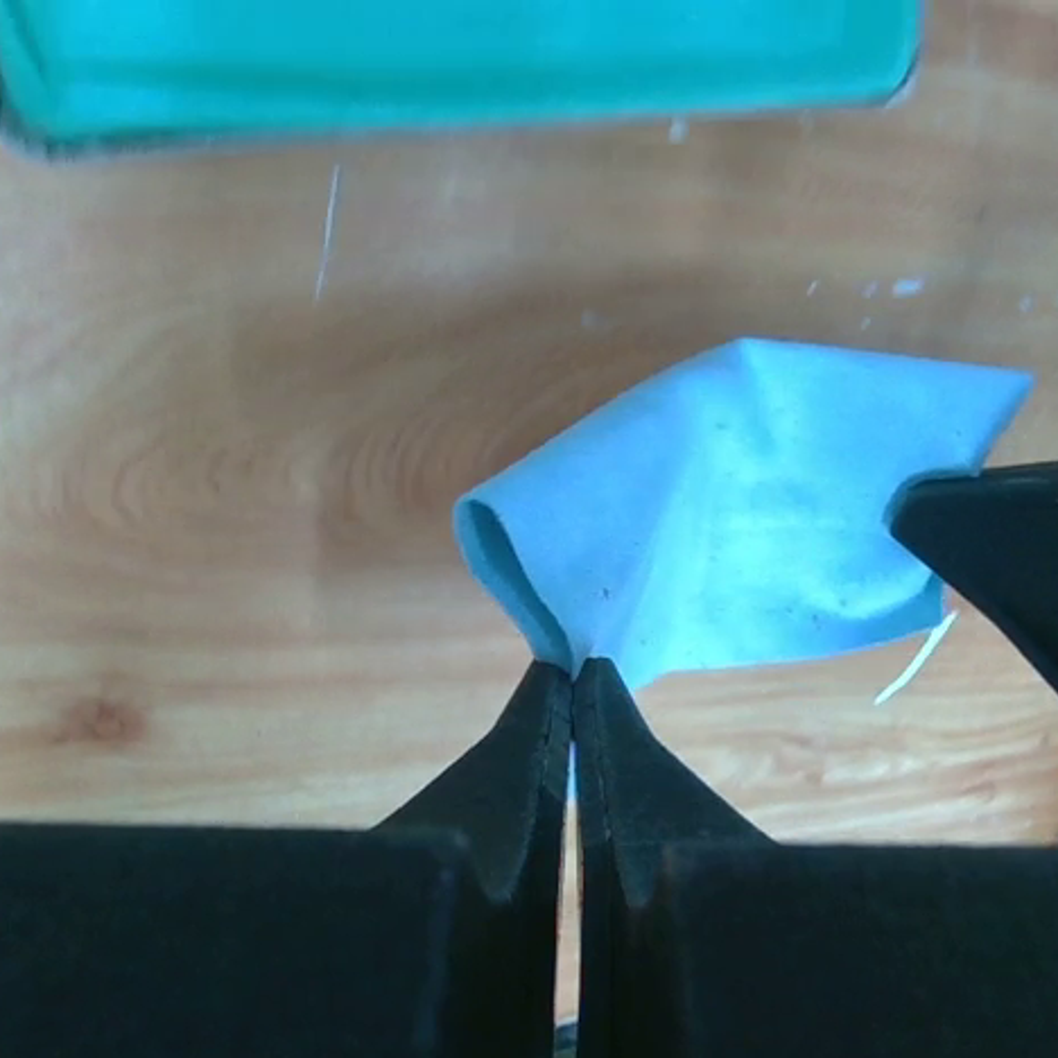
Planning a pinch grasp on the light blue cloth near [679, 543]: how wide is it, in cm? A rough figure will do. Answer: roughly 6 cm
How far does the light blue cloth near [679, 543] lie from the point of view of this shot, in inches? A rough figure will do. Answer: roughly 7 in
